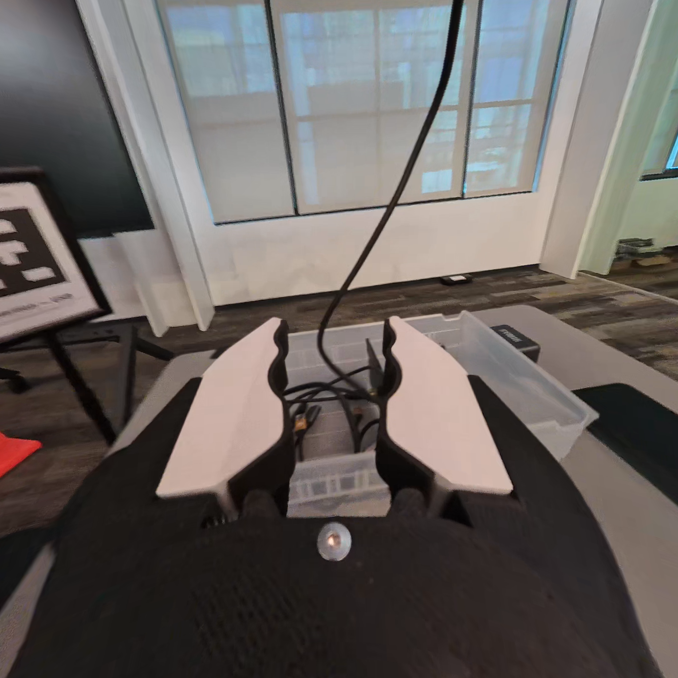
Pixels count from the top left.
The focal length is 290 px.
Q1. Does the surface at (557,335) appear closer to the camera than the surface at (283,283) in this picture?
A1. yes

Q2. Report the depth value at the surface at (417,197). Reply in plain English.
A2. It's about 267 centimetres away.

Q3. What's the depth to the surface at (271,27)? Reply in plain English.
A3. 203 centimetres from the camera.

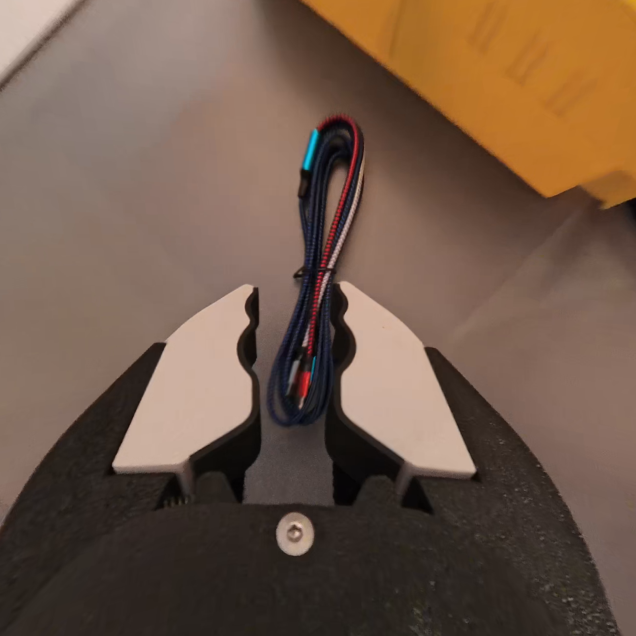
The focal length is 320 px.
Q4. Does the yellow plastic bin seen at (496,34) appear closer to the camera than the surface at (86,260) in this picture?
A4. yes

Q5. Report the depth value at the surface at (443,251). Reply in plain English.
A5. It's about 21 centimetres away.

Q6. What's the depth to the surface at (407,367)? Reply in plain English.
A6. 9 centimetres from the camera.

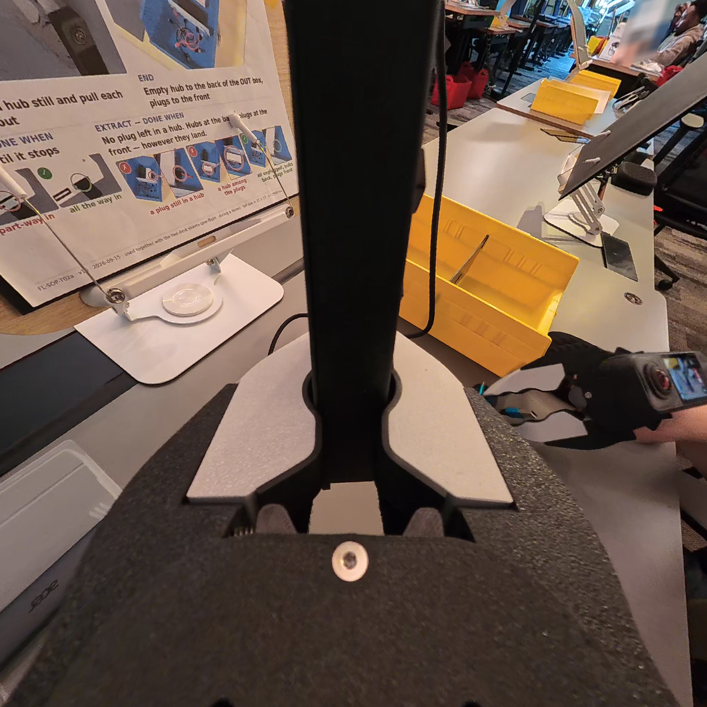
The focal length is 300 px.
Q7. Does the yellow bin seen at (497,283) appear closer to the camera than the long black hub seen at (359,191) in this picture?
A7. no

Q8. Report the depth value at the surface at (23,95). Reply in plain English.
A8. It's about 17 centimetres away.

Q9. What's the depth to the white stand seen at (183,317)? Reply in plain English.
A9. 38 centimetres from the camera.

